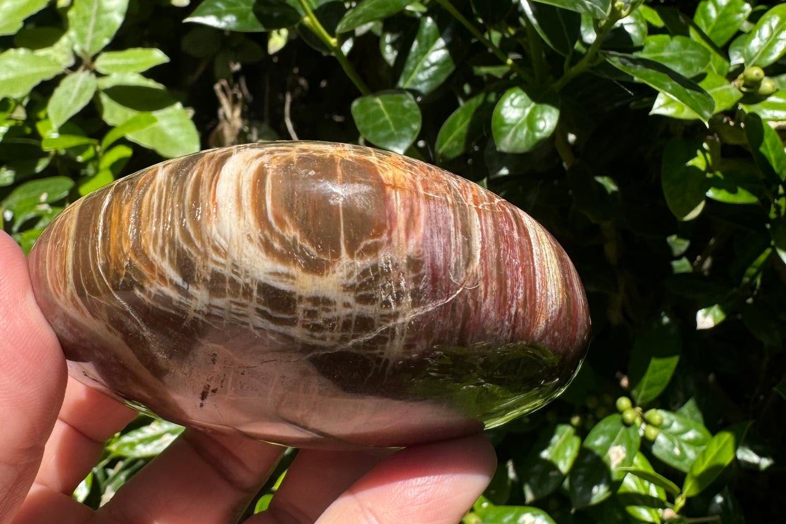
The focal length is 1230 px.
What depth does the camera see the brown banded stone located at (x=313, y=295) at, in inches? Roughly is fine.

It's 9 in away.

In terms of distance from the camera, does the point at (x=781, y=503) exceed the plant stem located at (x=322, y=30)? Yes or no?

yes

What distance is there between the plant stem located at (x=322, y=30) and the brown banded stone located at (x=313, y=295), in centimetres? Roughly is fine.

10 cm or so.

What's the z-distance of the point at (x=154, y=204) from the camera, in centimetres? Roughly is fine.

It's about 25 cm away.

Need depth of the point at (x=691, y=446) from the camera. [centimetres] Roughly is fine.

It's about 32 cm away.

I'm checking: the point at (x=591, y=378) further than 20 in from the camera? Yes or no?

no

